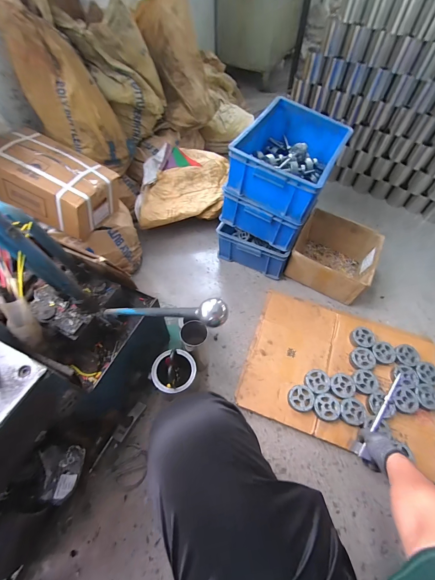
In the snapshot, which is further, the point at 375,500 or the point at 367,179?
the point at 367,179

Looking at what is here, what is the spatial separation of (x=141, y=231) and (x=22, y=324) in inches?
29.68

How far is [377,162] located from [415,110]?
244 mm

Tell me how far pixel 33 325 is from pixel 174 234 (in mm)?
774

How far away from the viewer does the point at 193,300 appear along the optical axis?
105.5cm

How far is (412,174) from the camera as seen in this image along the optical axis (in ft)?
4.301

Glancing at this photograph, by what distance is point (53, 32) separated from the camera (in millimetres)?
894

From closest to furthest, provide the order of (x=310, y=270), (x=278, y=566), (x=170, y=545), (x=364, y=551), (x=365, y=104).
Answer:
(x=278, y=566) < (x=170, y=545) < (x=364, y=551) < (x=310, y=270) < (x=365, y=104)

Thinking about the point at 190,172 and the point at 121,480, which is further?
the point at 190,172

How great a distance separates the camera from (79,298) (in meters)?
0.601

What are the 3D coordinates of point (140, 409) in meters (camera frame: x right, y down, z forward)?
(-0.237, 0.370, 0.824)

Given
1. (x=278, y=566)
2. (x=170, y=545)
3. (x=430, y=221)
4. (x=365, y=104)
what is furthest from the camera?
(x=430, y=221)

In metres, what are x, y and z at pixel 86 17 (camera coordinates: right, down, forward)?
(-0.478, -0.997, 1.071)

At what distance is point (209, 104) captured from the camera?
4.429ft

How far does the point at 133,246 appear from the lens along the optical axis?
1114 millimetres

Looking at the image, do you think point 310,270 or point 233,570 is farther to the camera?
point 310,270

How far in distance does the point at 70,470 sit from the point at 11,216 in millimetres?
605

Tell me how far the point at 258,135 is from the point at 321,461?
3.493ft

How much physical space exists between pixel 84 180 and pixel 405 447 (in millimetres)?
1275

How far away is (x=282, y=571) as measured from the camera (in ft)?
1.008

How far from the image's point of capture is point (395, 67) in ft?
3.596

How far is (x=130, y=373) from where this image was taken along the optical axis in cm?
76.5

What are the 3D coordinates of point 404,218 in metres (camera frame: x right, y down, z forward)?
(1.015, -0.384, 1.464)
